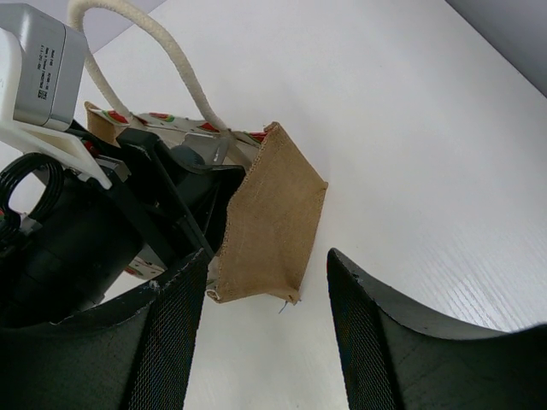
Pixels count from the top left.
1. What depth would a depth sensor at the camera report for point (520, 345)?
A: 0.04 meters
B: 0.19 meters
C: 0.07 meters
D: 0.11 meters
A
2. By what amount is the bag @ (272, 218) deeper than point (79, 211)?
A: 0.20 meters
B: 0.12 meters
B
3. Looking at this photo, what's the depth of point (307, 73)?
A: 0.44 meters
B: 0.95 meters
A
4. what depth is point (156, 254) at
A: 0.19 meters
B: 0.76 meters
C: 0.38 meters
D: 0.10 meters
A
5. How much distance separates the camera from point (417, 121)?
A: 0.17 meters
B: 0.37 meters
B
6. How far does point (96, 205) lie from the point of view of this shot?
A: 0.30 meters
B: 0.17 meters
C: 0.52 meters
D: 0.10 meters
B
